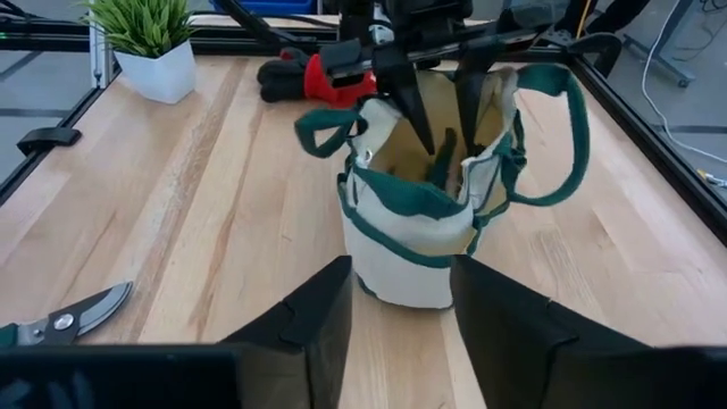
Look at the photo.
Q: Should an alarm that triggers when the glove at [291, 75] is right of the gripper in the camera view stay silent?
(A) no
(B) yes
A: (B)
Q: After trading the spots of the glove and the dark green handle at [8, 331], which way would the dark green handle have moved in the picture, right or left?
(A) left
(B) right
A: (B)
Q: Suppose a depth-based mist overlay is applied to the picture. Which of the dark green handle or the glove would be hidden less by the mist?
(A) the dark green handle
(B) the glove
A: (A)
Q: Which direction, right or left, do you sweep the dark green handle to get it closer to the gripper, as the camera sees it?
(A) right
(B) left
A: (A)
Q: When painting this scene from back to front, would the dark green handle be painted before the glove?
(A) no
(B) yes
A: (A)
